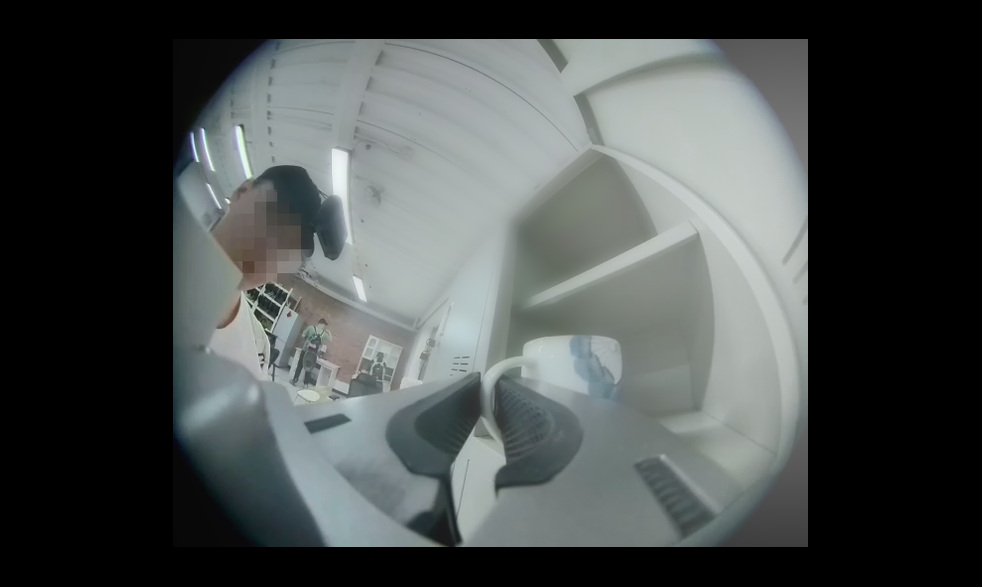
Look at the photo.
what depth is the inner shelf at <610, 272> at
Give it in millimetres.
147
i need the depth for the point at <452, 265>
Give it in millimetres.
2151
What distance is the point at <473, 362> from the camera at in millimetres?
211
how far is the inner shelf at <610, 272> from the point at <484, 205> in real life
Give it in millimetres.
1496
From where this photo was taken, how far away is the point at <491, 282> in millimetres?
278
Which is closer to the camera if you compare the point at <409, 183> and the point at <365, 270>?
point at <409, 183>
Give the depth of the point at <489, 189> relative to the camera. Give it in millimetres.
1200
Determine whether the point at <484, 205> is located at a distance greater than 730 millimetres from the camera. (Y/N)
Y
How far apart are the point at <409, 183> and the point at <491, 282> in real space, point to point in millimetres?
1626
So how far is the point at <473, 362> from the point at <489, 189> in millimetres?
1466
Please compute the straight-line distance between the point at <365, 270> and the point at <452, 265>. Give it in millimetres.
2041
